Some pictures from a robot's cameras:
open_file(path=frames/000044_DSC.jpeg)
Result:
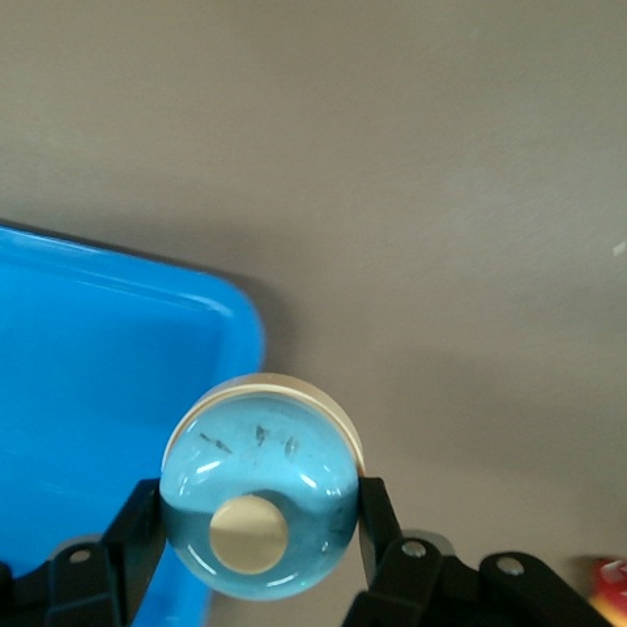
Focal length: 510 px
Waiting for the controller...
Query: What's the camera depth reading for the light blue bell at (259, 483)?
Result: 12.9cm.
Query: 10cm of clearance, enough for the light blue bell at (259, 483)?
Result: Yes.
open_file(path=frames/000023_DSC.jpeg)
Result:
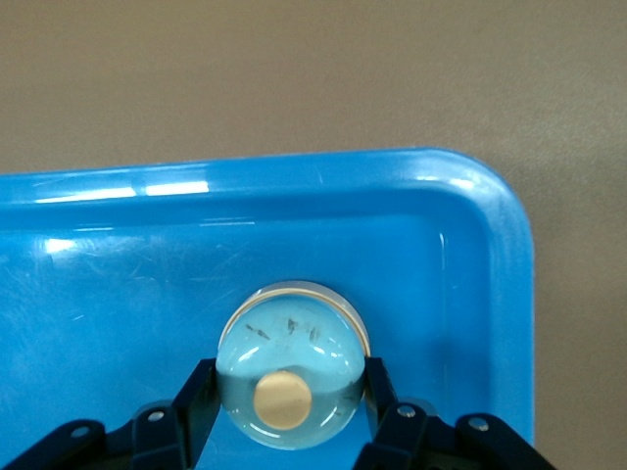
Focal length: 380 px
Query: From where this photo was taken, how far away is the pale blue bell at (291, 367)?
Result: 12.9cm.
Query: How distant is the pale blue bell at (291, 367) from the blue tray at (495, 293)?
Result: 7.4cm.
